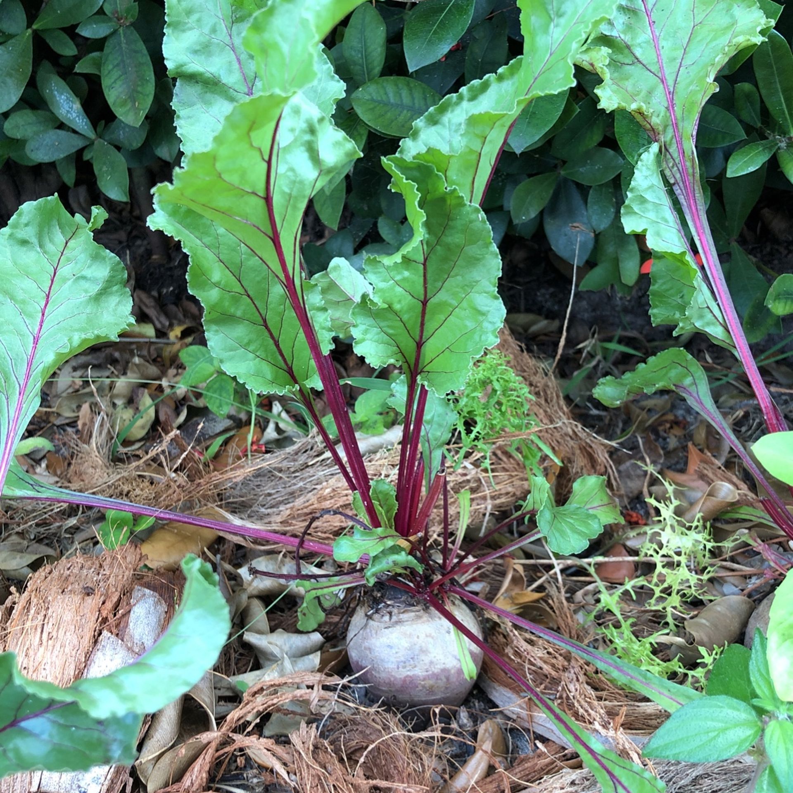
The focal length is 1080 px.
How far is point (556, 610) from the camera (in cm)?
69.0
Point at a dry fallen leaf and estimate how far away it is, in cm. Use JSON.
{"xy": [713, 627], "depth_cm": 66.5}
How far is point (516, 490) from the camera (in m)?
0.731
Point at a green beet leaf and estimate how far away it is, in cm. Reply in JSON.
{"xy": [251, 237], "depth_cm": 53.3}
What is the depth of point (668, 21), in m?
0.647
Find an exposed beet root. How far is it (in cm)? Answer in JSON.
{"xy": [409, 649], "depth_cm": 62.5}
